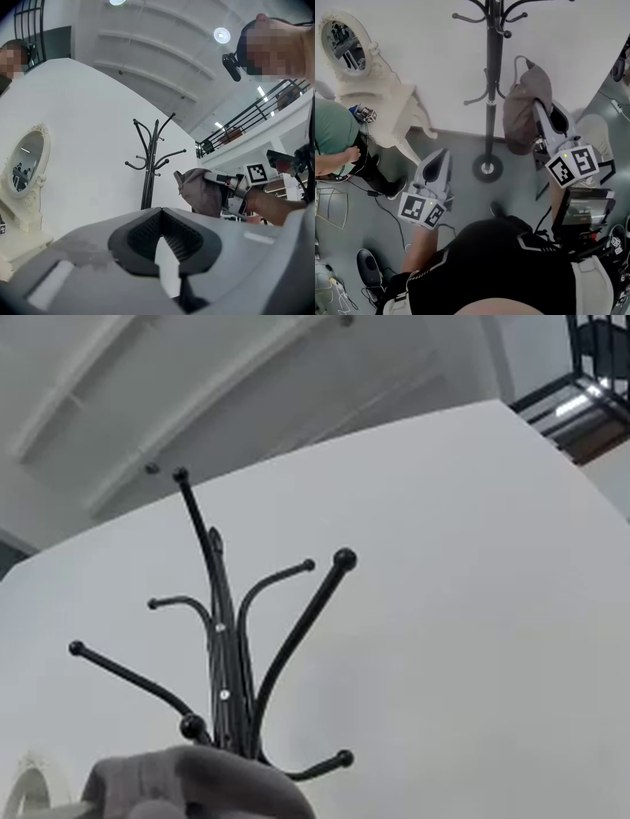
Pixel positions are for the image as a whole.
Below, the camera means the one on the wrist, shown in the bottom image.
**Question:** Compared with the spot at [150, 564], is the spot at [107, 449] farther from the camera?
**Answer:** Yep

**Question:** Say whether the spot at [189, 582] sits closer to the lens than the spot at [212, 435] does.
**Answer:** Yep

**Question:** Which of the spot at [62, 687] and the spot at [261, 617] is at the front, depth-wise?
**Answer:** The spot at [261, 617]

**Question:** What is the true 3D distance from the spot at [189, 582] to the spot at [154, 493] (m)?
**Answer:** Approximately 4.60 meters

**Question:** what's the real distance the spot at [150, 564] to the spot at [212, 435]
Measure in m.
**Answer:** Approximately 3.97 meters

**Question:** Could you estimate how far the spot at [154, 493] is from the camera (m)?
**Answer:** Approximately 5.01 meters

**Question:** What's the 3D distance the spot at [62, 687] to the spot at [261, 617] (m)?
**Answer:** Approximately 0.93 meters

